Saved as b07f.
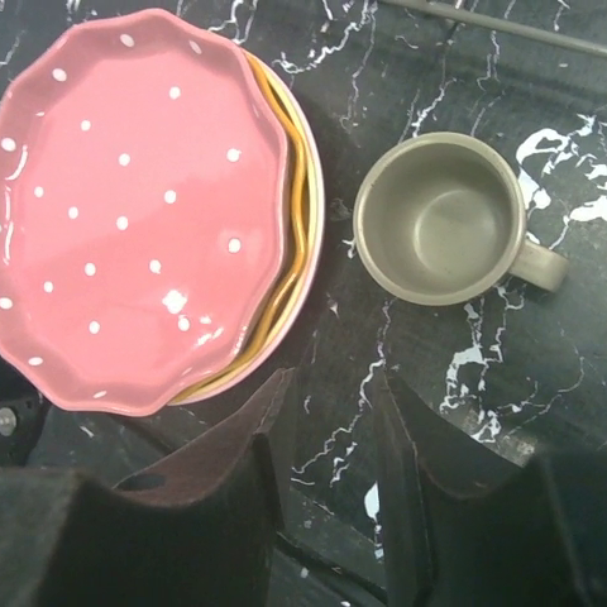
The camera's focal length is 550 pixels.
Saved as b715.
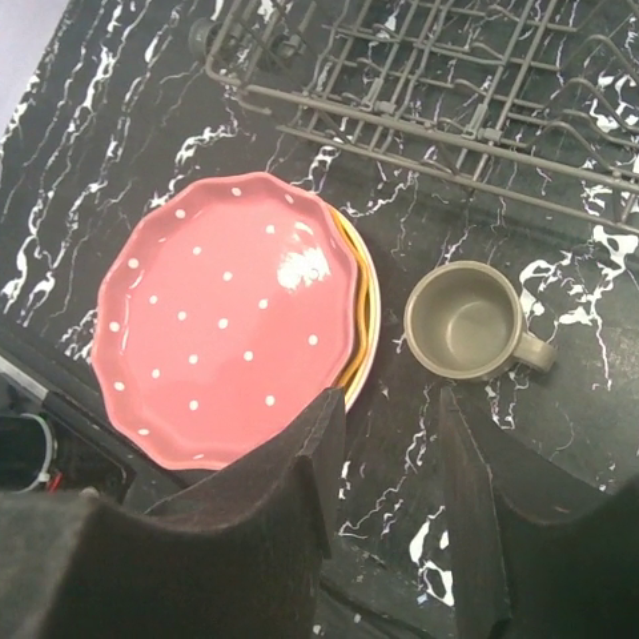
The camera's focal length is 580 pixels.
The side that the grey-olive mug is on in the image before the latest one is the right.
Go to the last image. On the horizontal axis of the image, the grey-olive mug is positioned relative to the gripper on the right.
